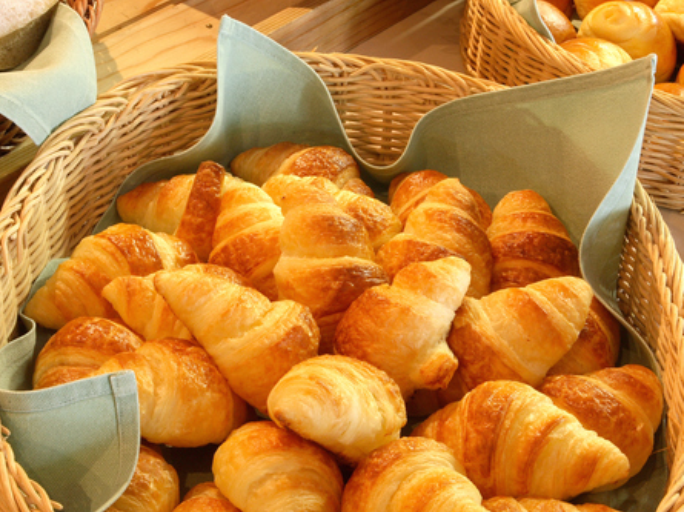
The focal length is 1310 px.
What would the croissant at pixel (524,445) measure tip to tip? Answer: 9.7 cm
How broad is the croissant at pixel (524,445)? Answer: 5.1 cm
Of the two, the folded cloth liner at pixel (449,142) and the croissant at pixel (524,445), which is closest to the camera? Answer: The croissant
